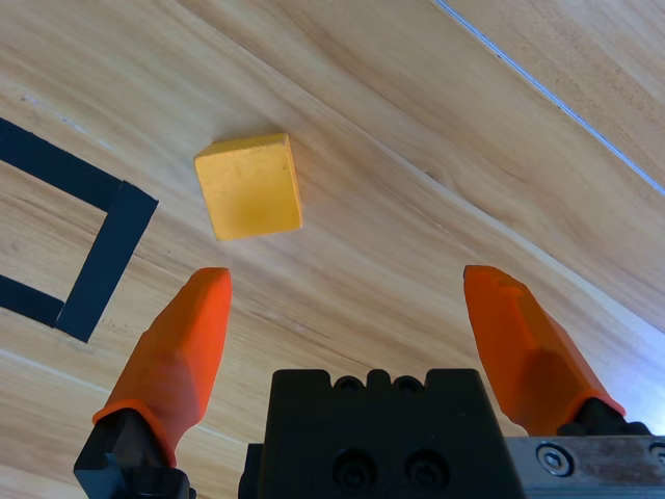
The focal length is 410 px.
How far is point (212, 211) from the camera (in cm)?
17.6
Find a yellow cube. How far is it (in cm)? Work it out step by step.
Location: (245, 174)
Edge pixels: (202, 194), (296, 179)
Apparent size = sqrt((296 - 202)**2 + (194 - 179)**2) = 95 px
True size ~ 4.0 cm
Depth = focal length * true size / apparent size = 410 * 4.0 / 95 = 17.3 cm
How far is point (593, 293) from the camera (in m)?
0.26
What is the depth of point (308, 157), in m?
0.21
